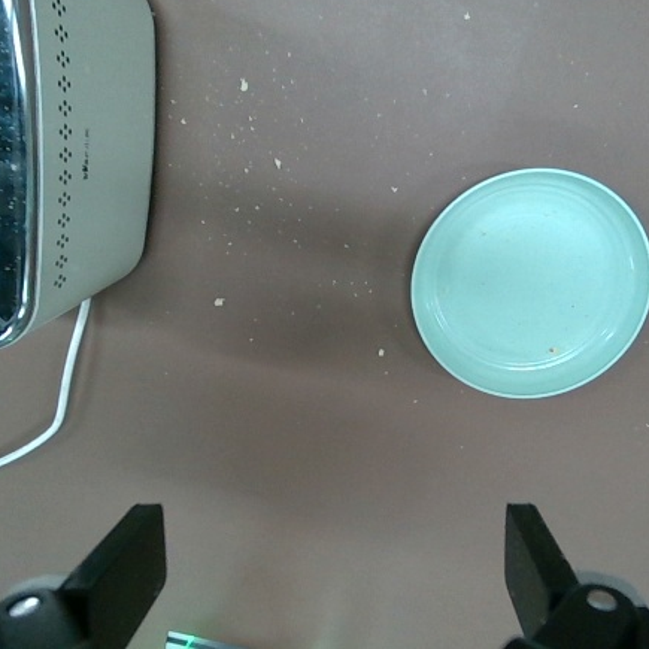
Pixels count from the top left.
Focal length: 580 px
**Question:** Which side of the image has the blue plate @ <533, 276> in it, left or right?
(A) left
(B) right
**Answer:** B

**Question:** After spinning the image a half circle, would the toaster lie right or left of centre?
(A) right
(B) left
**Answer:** A

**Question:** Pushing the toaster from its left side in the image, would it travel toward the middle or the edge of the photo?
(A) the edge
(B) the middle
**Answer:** B

